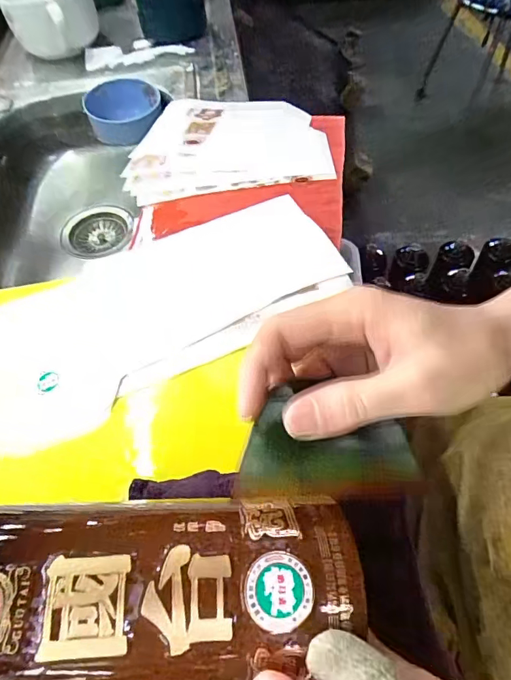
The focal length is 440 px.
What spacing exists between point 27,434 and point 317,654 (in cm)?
26.7

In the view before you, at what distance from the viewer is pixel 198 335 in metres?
0.372

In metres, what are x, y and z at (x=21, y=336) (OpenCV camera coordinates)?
(-0.204, -0.003, 0.384)

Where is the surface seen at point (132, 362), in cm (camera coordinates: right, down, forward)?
(-10.1, 1.9, 36.3)

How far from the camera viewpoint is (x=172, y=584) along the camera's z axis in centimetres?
16.8

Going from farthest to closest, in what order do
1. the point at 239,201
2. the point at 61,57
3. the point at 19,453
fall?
the point at 61,57
the point at 239,201
the point at 19,453

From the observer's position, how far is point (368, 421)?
198mm

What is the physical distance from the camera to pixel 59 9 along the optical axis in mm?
667

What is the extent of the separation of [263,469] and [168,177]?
418 mm

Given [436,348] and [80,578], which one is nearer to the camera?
[80,578]

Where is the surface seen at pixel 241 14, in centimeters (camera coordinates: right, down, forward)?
(-4.6, -106.0, 143.4)

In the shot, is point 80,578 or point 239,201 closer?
point 80,578

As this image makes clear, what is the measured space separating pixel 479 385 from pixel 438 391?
0.77 inches

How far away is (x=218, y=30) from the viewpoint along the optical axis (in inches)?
29.27

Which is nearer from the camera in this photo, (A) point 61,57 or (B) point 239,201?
(B) point 239,201

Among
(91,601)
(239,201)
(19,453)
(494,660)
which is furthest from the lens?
(239,201)

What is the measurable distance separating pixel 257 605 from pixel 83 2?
86.2 cm

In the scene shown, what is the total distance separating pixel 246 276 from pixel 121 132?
397 millimetres

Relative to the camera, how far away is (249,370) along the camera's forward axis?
0.202m

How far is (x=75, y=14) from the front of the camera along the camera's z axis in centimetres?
68.7

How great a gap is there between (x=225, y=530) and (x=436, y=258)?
3.280ft

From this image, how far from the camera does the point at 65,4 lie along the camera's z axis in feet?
2.187

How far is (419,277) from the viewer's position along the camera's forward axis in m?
1.012
